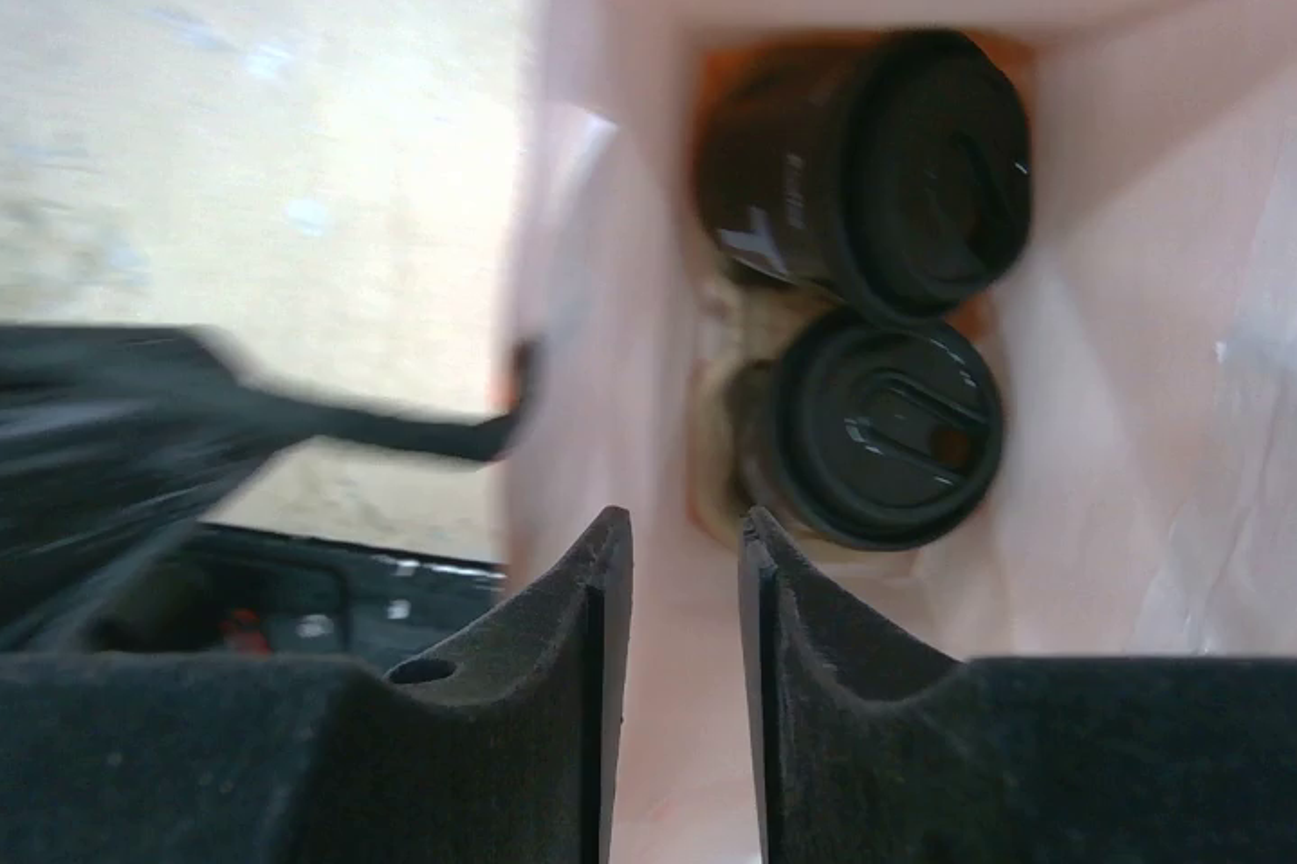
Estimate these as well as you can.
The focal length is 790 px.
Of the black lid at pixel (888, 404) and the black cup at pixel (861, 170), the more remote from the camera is the black lid.
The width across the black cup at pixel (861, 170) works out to 0.077 m.
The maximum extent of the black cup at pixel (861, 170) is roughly 0.117 m.
